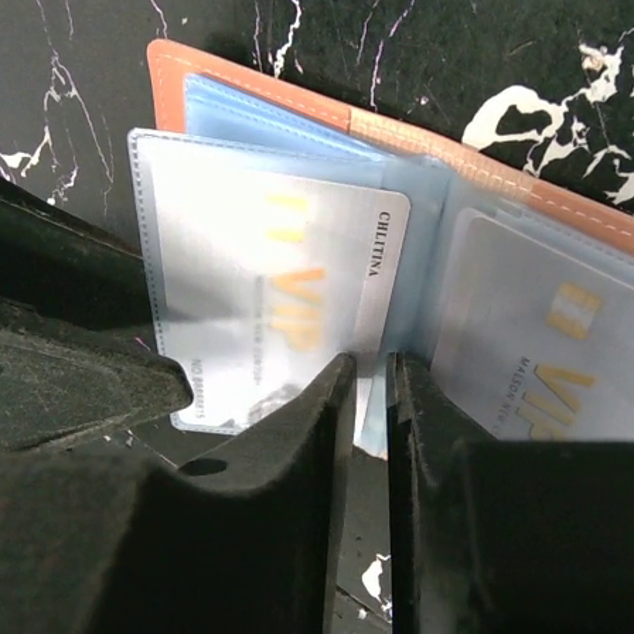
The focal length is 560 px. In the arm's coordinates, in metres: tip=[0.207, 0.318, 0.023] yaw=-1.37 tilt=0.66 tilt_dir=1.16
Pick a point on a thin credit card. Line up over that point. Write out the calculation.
Thin credit card: pixel (544, 329)
Going straight down, the gripper lands at: (371, 362)
Offset right in the picture ≈ 0.044 m
Offset up in the picture ≈ 0.026 m
Picture right, in the arm's axes = (cos(yaw), sin(yaw)) = (cos(-1.37), sin(-1.37)) = (0.199, -0.980)
Picture up, in the arm's axes = (-sin(yaw), cos(yaw)) = (0.980, 0.199)
Move = offset right × picture right + offset up × picture up = 0.044 × (0.199, -0.980) + 0.026 × (0.980, 0.199) = (0.034, -0.038) m
Goal = tip + move = (0.207, 0.318) + (0.034, -0.038) = (0.241, 0.280) m
Length of the move = √(0.034² + (-0.038)²) = 0.051 m
Already lined up (within 0.02 m)? 0.051 ≥ 0.02, so no
